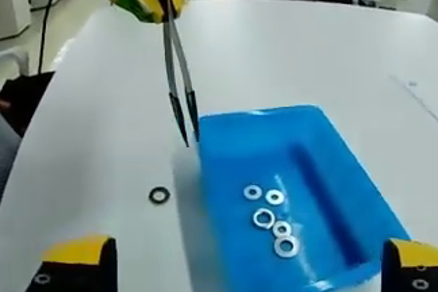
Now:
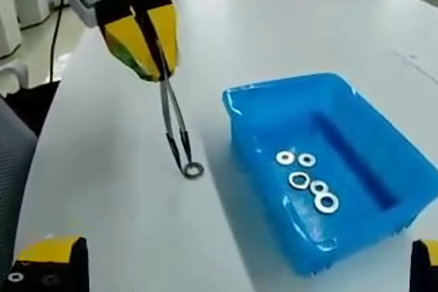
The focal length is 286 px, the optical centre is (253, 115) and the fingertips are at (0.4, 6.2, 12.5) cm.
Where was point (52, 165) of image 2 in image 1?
[29, 178]
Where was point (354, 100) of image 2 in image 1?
[333, 138]
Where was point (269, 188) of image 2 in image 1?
[231, 225]
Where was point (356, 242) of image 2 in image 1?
out of view
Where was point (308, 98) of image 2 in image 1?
[288, 129]
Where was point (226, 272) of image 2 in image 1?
out of view
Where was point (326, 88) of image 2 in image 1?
[307, 121]
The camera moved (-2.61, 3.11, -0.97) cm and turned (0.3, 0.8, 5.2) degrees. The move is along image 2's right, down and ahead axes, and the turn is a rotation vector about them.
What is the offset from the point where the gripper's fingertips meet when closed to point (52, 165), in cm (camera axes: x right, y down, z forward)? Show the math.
In image 1: (29, 178)
Lens distortion: too large to triangulate
Depth by eye ~ 23.6 cm
Right of the camera ~ -20.6 cm
Down from the camera ~ 5.2 cm
Offset = (right, down, depth) - fingertips = (-20.6, 5.2, 23.6) - (0.4, 6.2, 12.5) = (-21.0, -1.0, 11.1) cm
Between the fingers? no
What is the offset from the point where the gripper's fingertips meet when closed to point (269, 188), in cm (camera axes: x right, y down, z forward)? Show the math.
In image 1: (231, 225)
Lens distortion: too large to triangulate
Depth by eye ~ 18.6 cm
Right of the camera ~ 1.1 cm
Down from the camera ~ 4.9 cm
Offset = (right, down, depth) - fingertips = (1.1, 4.9, 18.6) - (0.4, 6.2, 12.5) = (0.7, -1.3, 6.1) cm
Between the fingers? no
